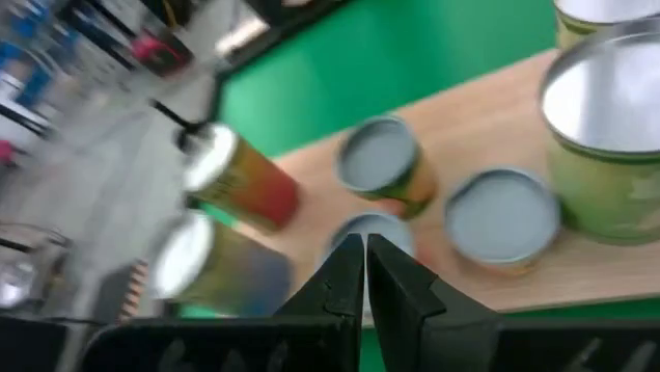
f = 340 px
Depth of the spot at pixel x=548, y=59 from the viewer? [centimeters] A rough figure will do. 27 cm.
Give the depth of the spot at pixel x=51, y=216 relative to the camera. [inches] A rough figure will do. 138 in.
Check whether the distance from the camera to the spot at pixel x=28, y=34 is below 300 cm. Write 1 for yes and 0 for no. 0
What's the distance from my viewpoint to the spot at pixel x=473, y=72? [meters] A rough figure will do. 0.36 m.
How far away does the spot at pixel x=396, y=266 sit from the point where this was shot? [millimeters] 79 mm.
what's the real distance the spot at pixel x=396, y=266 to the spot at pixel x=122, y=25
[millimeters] 5057 mm.
